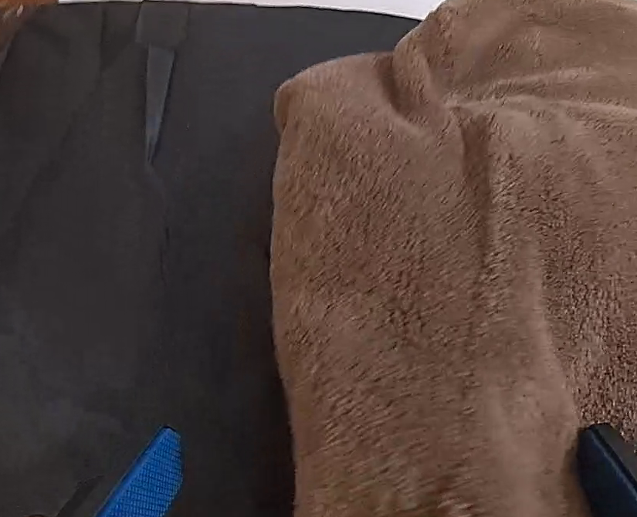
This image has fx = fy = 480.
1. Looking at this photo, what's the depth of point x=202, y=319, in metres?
About 0.178 m from the camera.
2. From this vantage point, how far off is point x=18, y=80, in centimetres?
Roughly 25.7 cm from the viewpoint.
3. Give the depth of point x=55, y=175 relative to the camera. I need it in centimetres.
Looks like 21.3 cm.
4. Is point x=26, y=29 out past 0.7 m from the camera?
no
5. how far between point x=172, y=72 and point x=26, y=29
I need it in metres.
roughly 0.155 m
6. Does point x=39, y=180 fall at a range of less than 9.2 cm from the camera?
no
